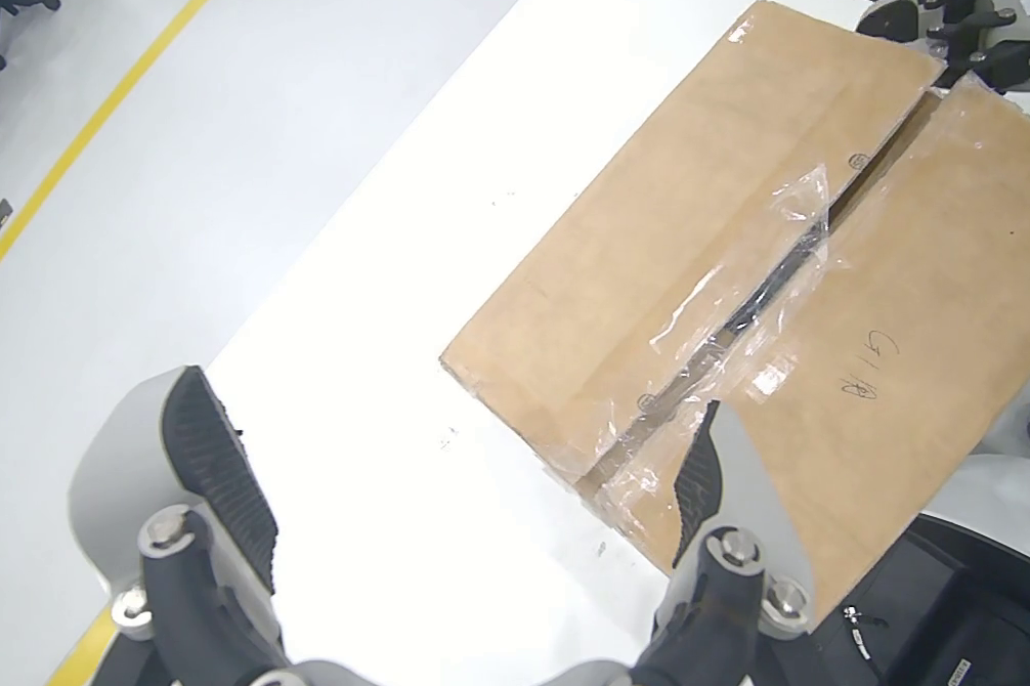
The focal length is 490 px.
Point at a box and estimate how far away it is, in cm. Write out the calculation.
Pixel: (854, 255)
Opposite edges: (624, 146), (970, 450)
Size in the image = √((970 - 624)² + (450 - 146)²) = 461 px
Physical size ≈ 24.5 cm
Distance from the camera = focal length · physical size / size in the image = 490 · 24.5 / 461 = 26.0 cm
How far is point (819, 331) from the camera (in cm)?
24.7
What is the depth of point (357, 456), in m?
0.492
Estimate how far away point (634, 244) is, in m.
0.291
